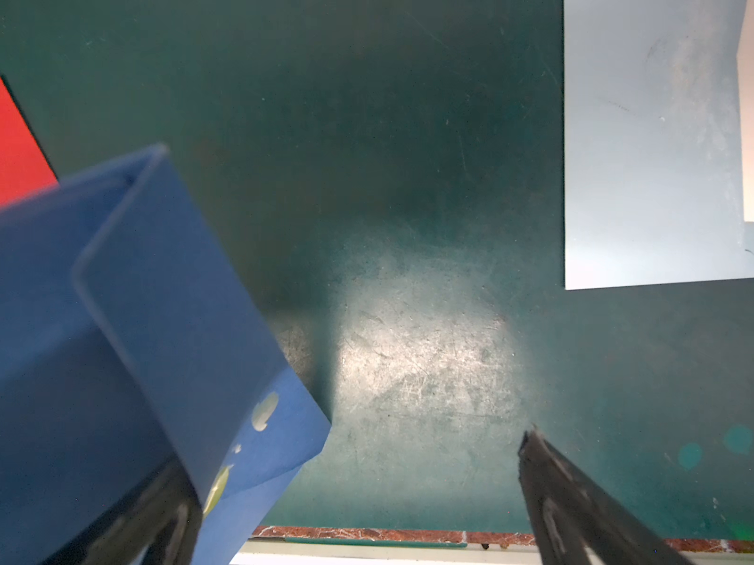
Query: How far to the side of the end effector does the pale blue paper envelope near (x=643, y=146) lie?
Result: About 15.4 cm right.
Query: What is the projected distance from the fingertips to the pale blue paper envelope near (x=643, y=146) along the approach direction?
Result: That'd be 12.3 cm.
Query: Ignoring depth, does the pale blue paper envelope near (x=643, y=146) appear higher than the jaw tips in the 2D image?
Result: Yes.
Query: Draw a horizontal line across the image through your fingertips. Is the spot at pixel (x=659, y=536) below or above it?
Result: The spot at pixel (x=659, y=536) appears below the fingertips in the image.
